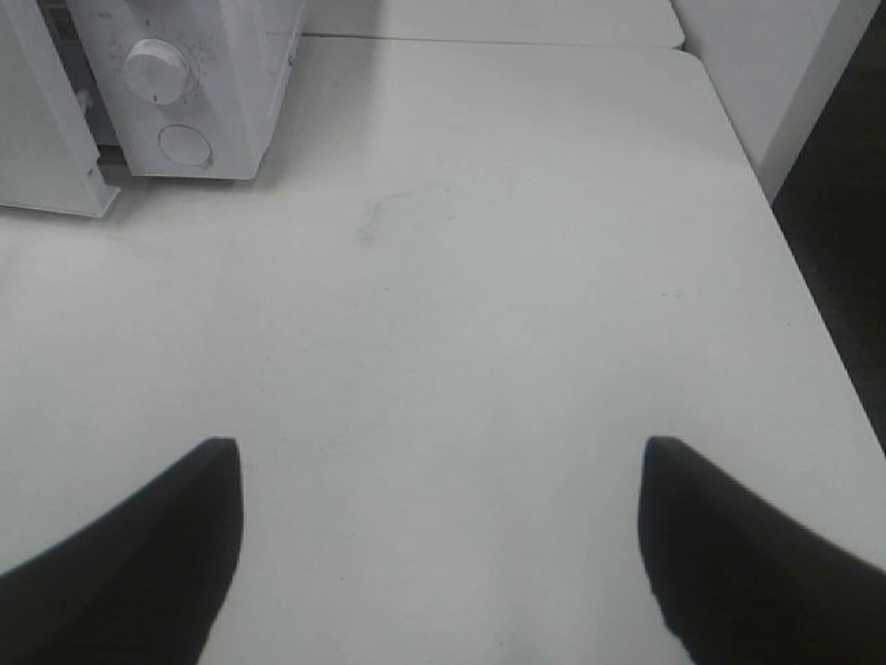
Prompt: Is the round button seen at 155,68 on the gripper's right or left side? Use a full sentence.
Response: The lateral correction needed for the round button seen at 155,68 is to the left.

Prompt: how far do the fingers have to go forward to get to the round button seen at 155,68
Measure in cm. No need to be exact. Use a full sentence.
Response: The forward offset of the round button seen at 155,68 from the gripper's fingertips along the gripper's axis is 36 centimetres.

